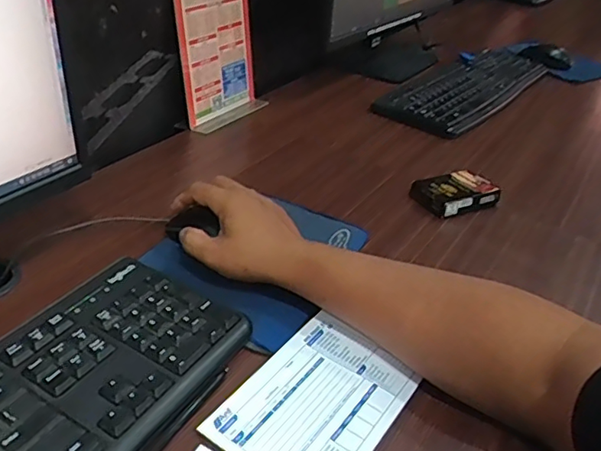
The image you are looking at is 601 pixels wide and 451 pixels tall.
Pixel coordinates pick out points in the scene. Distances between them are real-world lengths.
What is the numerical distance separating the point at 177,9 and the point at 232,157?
0.211 meters

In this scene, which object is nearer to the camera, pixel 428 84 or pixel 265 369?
pixel 265 369

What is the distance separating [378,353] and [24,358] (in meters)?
0.275

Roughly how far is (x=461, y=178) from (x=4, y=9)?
0.526 m

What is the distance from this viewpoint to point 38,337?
17.35 inches

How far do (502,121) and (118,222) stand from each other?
575 mm

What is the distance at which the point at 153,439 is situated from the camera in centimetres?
39.0

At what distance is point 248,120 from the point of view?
86.8cm

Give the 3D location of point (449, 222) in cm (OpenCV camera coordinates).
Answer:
(17.7, -0.3, 68.0)

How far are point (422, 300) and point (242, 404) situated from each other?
159 mm

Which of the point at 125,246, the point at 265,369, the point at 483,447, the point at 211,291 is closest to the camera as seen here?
the point at 483,447

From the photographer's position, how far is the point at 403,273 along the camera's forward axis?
0.473 m

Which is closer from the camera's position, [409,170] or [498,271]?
[498,271]

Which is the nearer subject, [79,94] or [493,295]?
[493,295]

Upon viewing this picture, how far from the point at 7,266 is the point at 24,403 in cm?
18.7

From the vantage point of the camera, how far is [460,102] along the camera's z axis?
0.948 m

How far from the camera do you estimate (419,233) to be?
2.259 feet

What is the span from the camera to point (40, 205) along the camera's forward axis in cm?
57.4

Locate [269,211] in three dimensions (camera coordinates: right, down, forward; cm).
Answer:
(-2.9, -1.3, 53.4)

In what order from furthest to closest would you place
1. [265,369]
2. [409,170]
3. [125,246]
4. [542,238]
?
[409,170] → [542,238] → [125,246] → [265,369]

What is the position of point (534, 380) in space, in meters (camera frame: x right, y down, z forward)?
(0.164, 0.109, 0.402)

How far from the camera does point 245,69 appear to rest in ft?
2.899

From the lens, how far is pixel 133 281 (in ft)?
1.640
